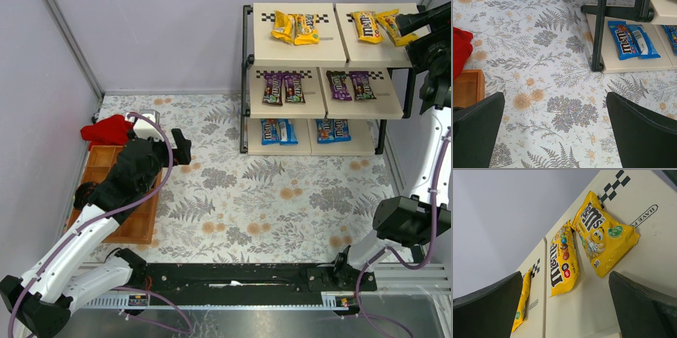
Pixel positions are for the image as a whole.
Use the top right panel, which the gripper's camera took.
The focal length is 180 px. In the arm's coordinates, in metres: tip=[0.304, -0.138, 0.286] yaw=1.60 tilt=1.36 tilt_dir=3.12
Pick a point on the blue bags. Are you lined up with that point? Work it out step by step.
Blue bags: at (624, 39)
Spot straight below the gripper: (530, 136)
Offset right in the picture ≈ 0.243 m
Offset up in the picture ≈ 0.262 m
Picture right, in the arm's axes = (cos(yaw), sin(yaw)) = (cos(1.60), sin(1.60)) = (-0.029, 1.000)
Picture up, in the arm's axes = (-sin(yaw), cos(yaw)) = (-1.000, -0.029)
Move = offset right · picture right + offset up · picture up = 0.243 · (-0.029, 1.000) + 0.262 · (-1.000, -0.029) = (-0.269, 0.235) m
Goal = tip + move = (0.304, -0.138) + (-0.269, 0.235) = (0.035, 0.097) m
Distance to move = √((-0.269)² + 0.235²) = 0.357 m
Lined up (within 0.02 m)? 0.357 ≥ 0.02, so no
